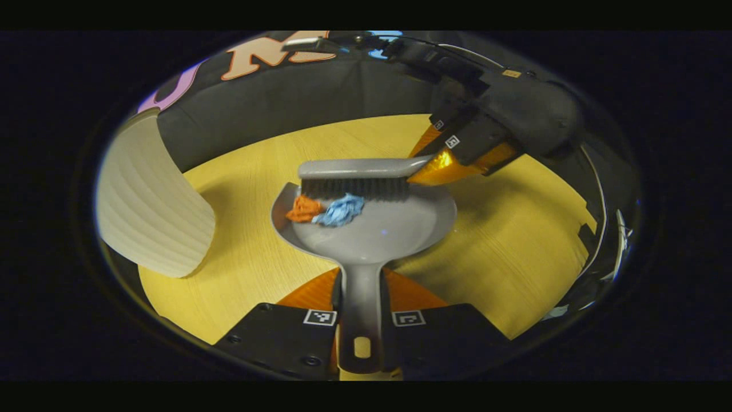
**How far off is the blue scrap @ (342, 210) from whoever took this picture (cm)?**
The camera is separated from the blue scrap @ (342, 210) by 19.8 cm.

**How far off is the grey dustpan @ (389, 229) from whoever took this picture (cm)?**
The camera is separated from the grey dustpan @ (389, 229) by 19.3 cm.

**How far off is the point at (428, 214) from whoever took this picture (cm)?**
The camera is separated from the point at (428, 214) by 20.3 cm.

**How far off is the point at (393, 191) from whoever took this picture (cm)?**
The camera is separated from the point at (393, 191) by 21.4 cm.

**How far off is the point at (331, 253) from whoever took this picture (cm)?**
The camera is separated from the point at (331, 253) by 17.3 cm.

